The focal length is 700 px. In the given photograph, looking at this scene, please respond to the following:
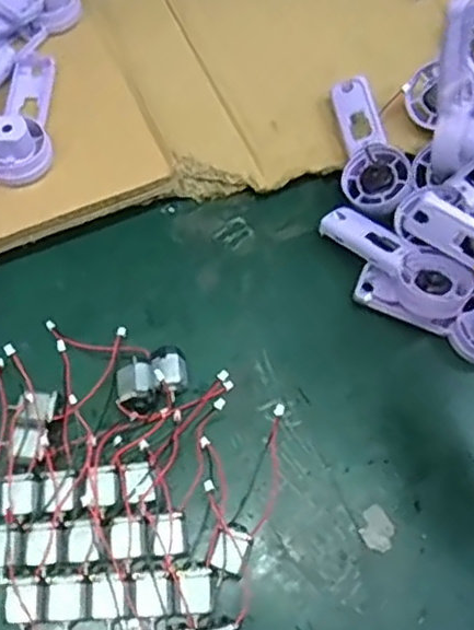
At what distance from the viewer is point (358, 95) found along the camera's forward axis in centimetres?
43.5

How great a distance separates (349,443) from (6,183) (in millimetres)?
240

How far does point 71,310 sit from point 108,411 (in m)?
0.066

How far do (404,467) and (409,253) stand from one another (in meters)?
0.118

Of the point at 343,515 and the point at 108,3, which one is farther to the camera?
the point at 108,3

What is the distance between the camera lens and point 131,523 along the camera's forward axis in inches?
13.05

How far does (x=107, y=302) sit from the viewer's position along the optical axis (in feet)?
1.305

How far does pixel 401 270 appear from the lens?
0.388 meters

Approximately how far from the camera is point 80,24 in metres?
0.452

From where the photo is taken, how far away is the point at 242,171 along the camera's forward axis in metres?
0.429

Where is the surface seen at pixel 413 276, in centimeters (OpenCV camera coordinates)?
(9.7, -2.1, 38.9)

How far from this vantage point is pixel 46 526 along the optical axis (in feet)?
1.078

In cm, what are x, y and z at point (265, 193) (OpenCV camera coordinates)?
(1.7, -7.5, 42.8)

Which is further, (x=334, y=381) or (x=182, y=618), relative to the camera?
(x=334, y=381)

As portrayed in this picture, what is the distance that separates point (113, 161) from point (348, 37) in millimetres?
198

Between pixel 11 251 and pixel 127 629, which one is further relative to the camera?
pixel 11 251

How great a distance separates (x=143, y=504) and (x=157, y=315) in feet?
0.361

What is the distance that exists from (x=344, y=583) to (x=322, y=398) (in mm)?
95

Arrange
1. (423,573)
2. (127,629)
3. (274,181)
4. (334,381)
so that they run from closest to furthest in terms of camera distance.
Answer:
1. (127,629)
2. (423,573)
3. (334,381)
4. (274,181)

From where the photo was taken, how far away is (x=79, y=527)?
32.9cm

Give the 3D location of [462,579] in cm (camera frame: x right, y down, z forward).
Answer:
(11.0, 13.0, 34.6)

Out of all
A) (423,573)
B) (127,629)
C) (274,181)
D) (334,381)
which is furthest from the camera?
(274,181)

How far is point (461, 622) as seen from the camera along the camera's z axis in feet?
1.102
